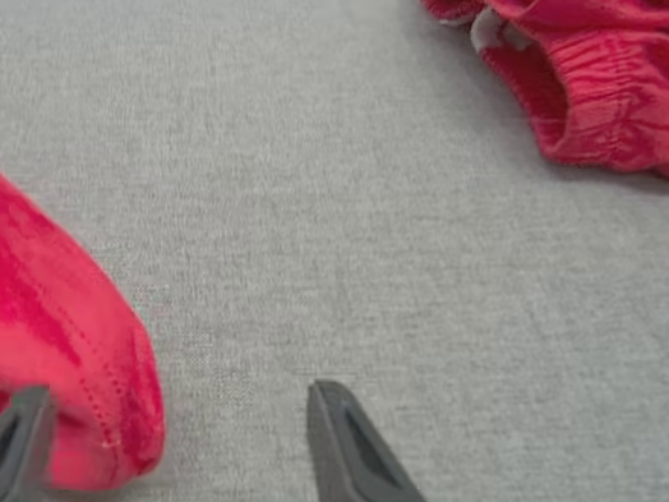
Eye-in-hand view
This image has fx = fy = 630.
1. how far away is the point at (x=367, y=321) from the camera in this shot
15.9 centimeters
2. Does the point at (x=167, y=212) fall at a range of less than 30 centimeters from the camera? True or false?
true
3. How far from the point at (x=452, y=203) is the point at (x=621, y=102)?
5.5 centimeters
